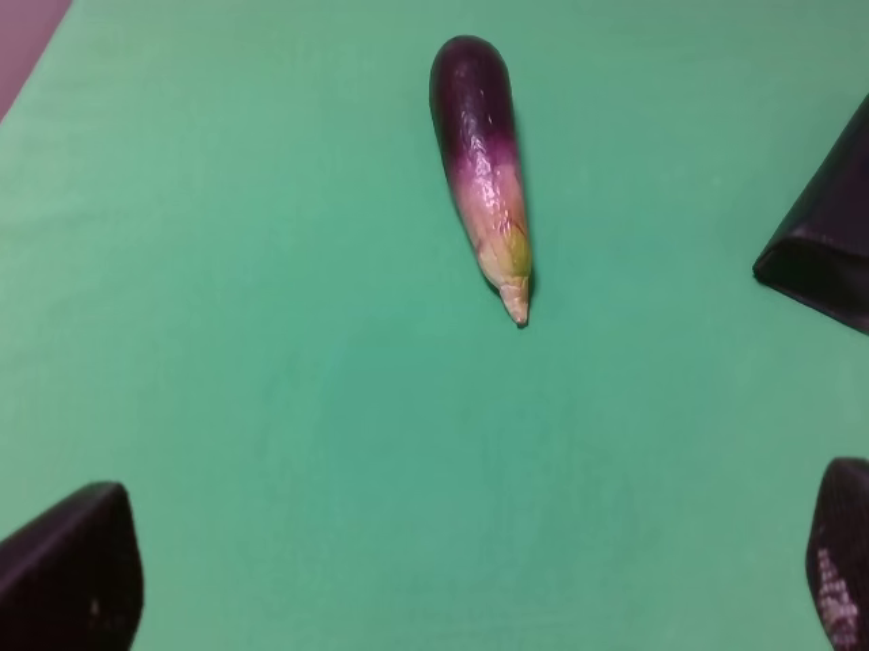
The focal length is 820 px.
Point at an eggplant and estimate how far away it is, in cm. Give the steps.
Position in the image: (482, 163)
Endpoints: (450, 187), (521, 177)
Apparent size = sqrt((521 - 450)^2 + (187 - 177)^2) = 72 px
Actual size ≈ 3.7 cm
Depth = focal length * actual size / apparent size = 820 * 3.7 / 72 = 42.1 cm
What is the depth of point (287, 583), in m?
0.339
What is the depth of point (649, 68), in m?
0.522
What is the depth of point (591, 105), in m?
0.499
